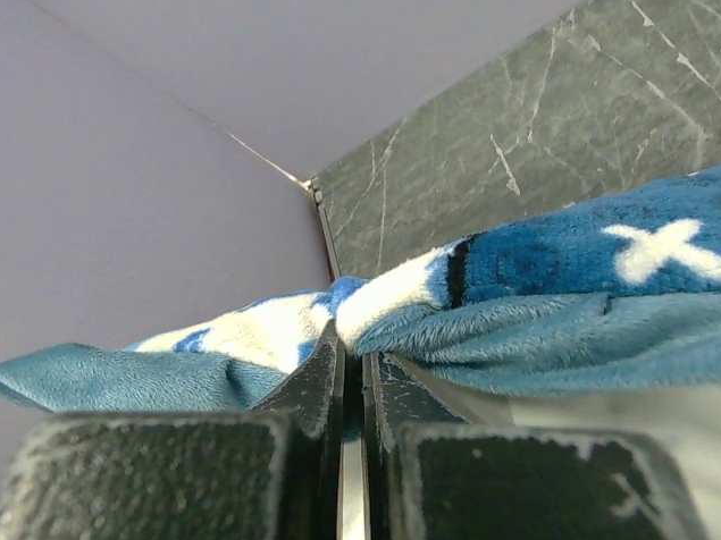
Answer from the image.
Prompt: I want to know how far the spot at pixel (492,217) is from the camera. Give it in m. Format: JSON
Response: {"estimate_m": 0.577}

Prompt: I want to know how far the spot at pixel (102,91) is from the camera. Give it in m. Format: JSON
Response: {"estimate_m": 0.468}

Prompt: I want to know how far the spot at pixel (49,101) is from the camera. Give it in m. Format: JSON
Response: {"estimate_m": 0.404}

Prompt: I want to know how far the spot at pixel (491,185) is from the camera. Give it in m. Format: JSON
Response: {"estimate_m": 0.591}

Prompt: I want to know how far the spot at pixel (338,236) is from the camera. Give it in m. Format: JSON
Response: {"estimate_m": 0.704}

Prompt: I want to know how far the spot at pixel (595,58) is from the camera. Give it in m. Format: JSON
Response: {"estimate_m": 0.566}

